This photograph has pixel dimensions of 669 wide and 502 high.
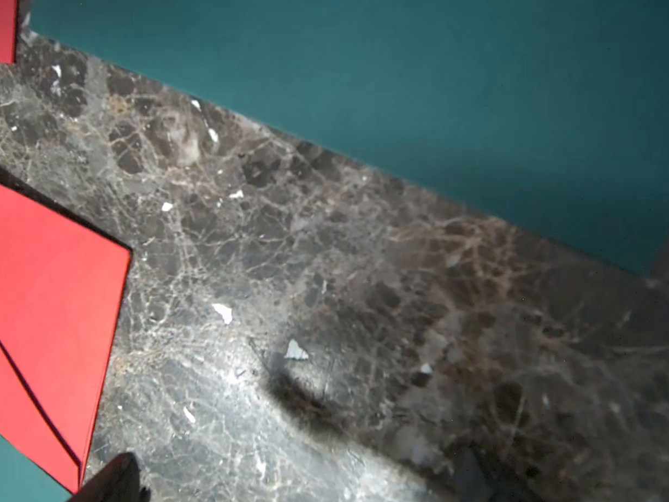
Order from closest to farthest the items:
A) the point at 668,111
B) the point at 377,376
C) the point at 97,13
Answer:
the point at 668,111 → the point at 377,376 → the point at 97,13

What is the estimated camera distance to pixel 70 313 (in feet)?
0.470

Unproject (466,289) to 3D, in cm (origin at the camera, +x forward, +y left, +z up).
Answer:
(9.8, -3.3, -0.9)

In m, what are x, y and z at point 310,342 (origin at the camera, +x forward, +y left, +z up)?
(0.112, 0.008, -0.026)

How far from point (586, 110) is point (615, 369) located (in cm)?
5.5

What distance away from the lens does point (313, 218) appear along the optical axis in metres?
0.109

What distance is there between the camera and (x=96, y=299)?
0.453 ft

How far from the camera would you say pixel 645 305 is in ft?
0.288

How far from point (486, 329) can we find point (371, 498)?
5.9cm

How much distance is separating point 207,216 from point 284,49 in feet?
0.177

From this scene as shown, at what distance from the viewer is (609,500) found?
0.092 metres

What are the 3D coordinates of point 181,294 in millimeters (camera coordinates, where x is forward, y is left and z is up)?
(126, 55, -14)

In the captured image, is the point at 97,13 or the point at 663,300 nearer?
the point at 663,300

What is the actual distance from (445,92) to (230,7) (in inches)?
2.77

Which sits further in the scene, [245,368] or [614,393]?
[245,368]

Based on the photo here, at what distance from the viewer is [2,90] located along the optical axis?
0.487ft

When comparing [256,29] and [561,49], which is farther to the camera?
[256,29]

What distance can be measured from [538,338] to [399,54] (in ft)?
0.247

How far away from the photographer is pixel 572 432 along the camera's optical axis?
9.3 centimetres

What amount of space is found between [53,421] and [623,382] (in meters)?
0.206

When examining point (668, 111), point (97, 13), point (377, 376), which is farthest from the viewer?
point (97, 13)

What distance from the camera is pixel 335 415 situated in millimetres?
111

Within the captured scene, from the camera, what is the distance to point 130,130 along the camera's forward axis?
5.05 inches
